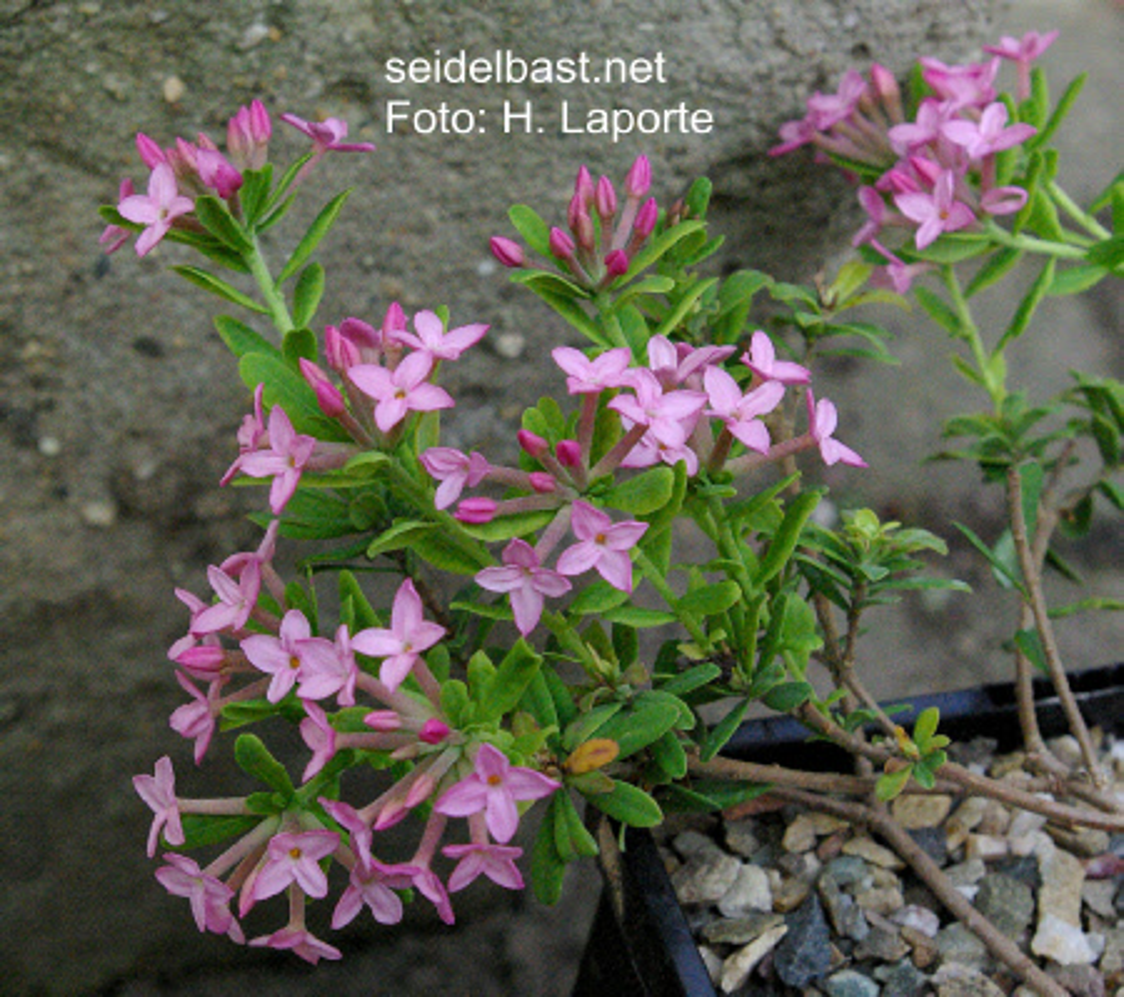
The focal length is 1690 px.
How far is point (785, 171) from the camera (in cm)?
25.5
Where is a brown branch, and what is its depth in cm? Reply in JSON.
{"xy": [1047, 625], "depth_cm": 21.9}
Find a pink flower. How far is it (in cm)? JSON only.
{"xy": [495, 793], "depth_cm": 15.6}
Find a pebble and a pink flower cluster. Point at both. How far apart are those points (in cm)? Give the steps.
Pebble: pixel (805, 945), depth ≈ 21.2 cm
Pink flower cluster: pixel (650, 436), depth ≈ 16.6 cm
Offset across the image ≈ 6.6 cm
Depth offset = 21.2 − 16.6 = 4.6 cm
Total distance = √(offset across the image² + depth offset²) = √(6.6² + 4.6²) = 8.0 cm
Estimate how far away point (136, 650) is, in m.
0.251
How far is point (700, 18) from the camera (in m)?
0.238
